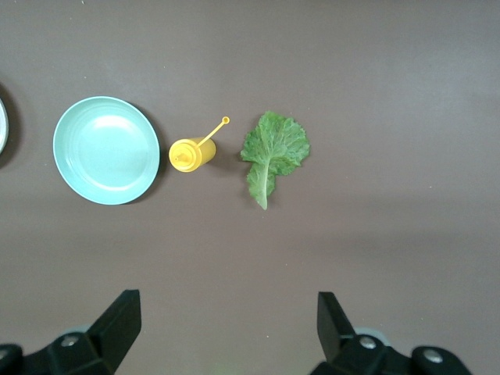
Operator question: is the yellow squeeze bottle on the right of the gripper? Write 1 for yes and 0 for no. 0
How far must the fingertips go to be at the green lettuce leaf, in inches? 16.1in
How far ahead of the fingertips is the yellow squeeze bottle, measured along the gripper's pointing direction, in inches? 10.5in
